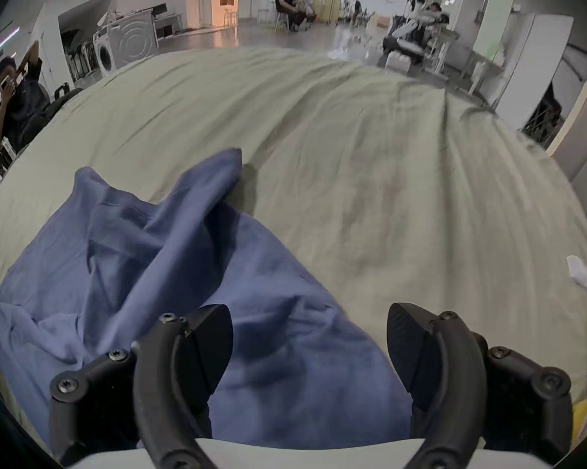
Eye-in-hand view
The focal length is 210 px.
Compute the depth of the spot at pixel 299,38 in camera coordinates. 2.744 metres
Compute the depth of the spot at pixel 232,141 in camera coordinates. 0.223 metres
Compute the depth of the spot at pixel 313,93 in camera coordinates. 0.295 metres
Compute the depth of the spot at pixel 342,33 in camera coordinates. 3.211 metres
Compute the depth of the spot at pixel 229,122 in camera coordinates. 0.243 metres
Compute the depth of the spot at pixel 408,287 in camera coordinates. 0.145 metres
